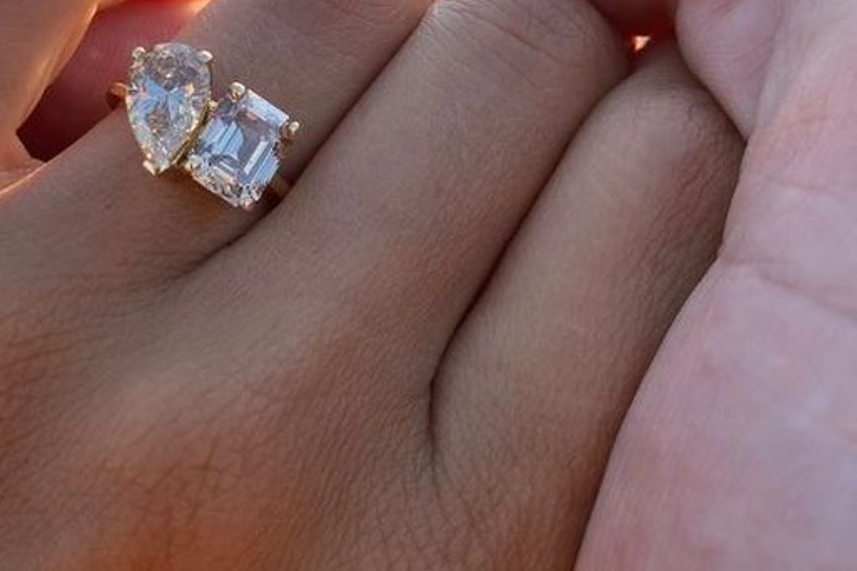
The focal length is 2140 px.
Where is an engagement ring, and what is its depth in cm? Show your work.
Pixel: (202, 124)
Endpoints: (131, 69), (288, 187)
Size in pixels = √((288 - 131)² + (187 - 69)²) = 196 px
Physical size ≈ 1.7 cm
Distance = focal length · physical size / size in pixels = 2140 · 1.7 / 196 = 18.6 cm
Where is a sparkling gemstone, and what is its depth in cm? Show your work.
Pixel: (166, 101)
Endpoints: (157, 171), (174, 42)
Size in pixels = √((174 - 157)² + (171 - 42)²) = 130 px
Physical size ≈ 1.1 cm
Distance = focal length · physical size / size in pixels = 2140 · 1.1 / 130 = 18.1 cm
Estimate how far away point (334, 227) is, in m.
0.184
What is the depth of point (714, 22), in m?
0.198
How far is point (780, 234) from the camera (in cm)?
17.5
